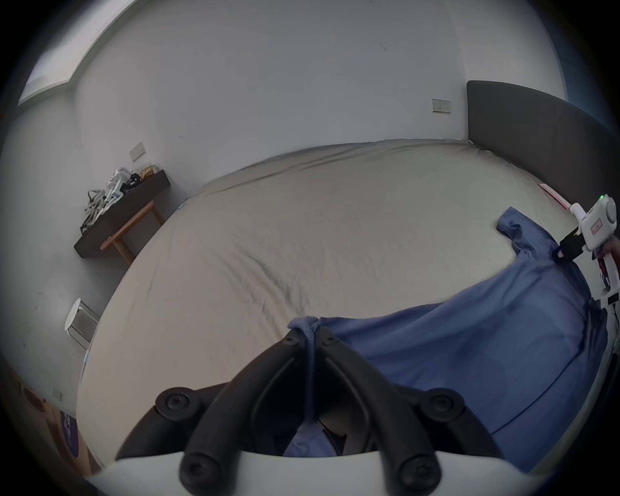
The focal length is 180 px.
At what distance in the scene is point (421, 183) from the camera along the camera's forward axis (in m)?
0.472

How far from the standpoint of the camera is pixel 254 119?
0.882m

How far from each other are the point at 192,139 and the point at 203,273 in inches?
42.25

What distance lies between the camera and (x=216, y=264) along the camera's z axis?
382 mm

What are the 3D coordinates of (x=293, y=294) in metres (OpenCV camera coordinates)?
(-0.027, 0.072, 0.285)

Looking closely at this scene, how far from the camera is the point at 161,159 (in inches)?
36.77

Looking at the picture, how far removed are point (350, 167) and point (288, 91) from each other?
2.144ft

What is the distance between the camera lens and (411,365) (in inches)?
6.31

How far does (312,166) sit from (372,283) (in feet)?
2.185

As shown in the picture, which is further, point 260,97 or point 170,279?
point 260,97

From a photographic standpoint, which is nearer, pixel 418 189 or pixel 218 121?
pixel 418 189

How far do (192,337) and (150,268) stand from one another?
1.271 feet

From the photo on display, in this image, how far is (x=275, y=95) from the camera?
0.798 meters

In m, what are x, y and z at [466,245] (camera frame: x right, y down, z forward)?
(0.300, -0.006, 0.269)

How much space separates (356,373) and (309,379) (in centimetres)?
3.4

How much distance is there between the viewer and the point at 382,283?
0.867 ft

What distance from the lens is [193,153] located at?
0.961 m

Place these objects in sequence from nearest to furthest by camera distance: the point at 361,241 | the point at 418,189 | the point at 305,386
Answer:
the point at 305,386 → the point at 361,241 → the point at 418,189

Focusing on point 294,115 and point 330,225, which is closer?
point 330,225

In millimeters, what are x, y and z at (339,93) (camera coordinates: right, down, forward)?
(170, -898, 805)

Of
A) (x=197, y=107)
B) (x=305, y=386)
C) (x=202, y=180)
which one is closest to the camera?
(x=305, y=386)

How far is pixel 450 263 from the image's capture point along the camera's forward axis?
25.4 centimetres

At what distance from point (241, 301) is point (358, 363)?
0.267 meters
